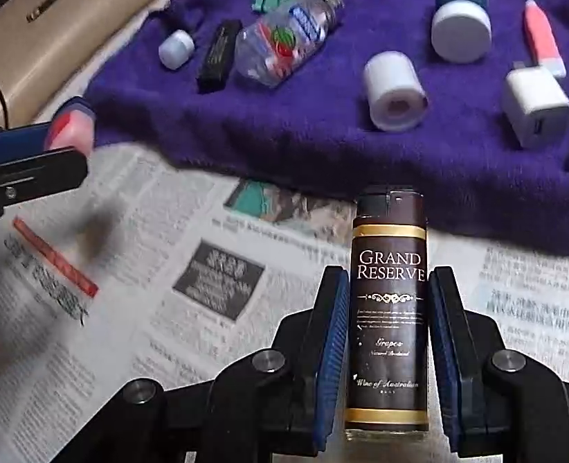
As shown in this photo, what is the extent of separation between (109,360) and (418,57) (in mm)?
244

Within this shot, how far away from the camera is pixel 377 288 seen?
0.366 feet

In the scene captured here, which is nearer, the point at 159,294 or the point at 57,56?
the point at 159,294

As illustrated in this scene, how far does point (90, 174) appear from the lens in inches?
11.02

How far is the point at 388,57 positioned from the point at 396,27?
0.250 feet

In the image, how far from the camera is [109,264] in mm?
230

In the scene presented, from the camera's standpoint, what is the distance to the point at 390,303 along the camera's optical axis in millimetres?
110

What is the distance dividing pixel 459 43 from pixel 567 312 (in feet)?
0.524

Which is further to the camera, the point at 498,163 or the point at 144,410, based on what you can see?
the point at 498,163

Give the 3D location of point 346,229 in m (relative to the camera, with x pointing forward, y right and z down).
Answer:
(0.193, 0.028, -0.001)

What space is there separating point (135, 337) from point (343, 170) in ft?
0.425

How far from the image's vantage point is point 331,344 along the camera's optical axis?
92 mm

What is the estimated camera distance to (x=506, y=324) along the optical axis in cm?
14.7

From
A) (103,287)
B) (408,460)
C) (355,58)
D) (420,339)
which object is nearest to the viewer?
(420,339)

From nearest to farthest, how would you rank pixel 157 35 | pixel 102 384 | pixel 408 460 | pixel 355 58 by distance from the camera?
pixel 408 460
pixel 102 384
pixel 355 58
pixel 157 35

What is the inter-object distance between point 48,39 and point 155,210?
294 millimetres

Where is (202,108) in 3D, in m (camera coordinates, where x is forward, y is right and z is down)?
(0.215, -0.045, -0.062)

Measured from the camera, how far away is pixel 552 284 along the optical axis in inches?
5.81

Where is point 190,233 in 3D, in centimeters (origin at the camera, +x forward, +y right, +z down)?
(22.2, -5.0, 0.2)

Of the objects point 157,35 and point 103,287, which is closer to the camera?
point 103,287

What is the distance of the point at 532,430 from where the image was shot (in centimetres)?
5.3

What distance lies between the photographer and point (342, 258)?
0.612 ft

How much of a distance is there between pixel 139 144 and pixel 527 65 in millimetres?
255
